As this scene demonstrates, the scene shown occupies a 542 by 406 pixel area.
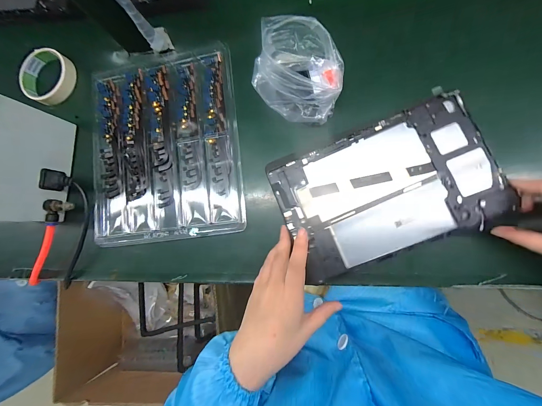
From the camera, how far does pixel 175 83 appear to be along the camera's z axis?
365 mm

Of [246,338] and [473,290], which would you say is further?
[473,290]

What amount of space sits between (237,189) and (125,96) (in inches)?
9.10

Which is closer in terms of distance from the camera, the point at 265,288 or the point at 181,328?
the point at 265,288

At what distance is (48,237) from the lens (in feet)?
1.170

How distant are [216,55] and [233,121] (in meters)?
0.108

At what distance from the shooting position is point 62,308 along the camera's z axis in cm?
58.6

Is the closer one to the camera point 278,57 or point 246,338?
point 246,338

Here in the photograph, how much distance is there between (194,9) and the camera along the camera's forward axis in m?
0.368

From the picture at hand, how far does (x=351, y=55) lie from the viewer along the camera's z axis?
1.125 ft

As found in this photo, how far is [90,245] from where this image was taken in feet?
1.221

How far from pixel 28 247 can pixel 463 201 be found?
68.2cm

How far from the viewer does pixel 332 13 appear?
0.350 meters

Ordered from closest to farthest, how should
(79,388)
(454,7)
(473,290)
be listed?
1. (454,7)
2. (79,388)
3. (473,290)

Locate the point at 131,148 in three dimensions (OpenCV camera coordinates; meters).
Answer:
(-0.207, -0.081, 0.361)

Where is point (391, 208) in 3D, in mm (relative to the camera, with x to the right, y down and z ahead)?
(141, 5, 285)

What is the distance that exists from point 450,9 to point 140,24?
16.49 inches

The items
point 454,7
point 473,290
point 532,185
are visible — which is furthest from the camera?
point 473,290

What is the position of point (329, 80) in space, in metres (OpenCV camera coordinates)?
(0.072, -0.153, 0.300)

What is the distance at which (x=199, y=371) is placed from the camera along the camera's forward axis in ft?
0.874

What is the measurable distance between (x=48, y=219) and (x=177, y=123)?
0.233 metres

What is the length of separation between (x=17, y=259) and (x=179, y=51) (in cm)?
46.1

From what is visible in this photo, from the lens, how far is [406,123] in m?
0.286
